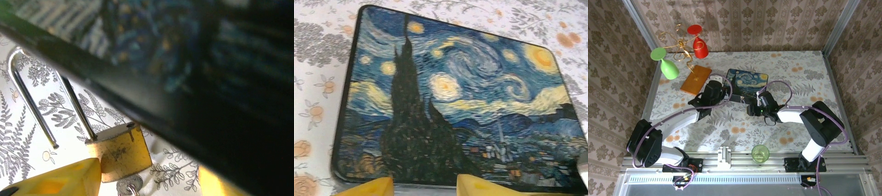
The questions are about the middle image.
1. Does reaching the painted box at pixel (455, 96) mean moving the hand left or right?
right
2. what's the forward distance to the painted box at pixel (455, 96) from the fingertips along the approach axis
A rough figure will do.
0.12 m
